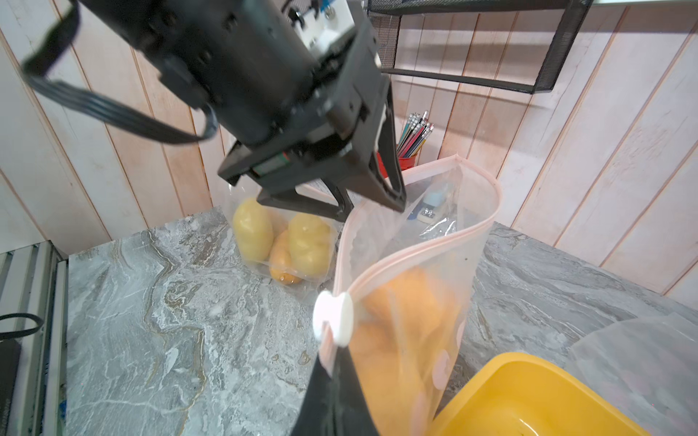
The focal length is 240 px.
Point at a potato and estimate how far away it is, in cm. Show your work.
Position in the image: (253, 229)
Endpoints: (235, 236), (272, 224)
Apparent size = √((272 − 235)² + (236 − 224)²) = 39 px
Physical size ≈ 5.7 cm
Distance from the camera = focal length × physical size ÷ apparent size = 240 × 5.7 ÷ 39 = 35.1 cm
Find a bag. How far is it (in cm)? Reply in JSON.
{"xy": [287, 241], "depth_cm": 35.3}
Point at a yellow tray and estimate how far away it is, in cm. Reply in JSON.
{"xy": [522, 397], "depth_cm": 23.8}
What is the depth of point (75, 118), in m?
0.404
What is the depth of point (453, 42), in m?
0.532
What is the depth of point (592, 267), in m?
0.443
